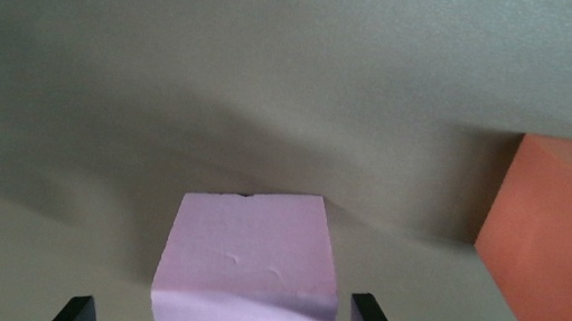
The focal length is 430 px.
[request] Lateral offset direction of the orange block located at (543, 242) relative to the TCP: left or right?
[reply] right
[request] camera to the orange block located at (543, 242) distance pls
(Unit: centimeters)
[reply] 15.2cm
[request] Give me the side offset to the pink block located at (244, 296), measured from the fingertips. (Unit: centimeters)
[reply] 0.8cm right
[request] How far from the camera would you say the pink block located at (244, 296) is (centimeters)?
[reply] 13.6cm
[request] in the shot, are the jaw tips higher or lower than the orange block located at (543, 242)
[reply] lower
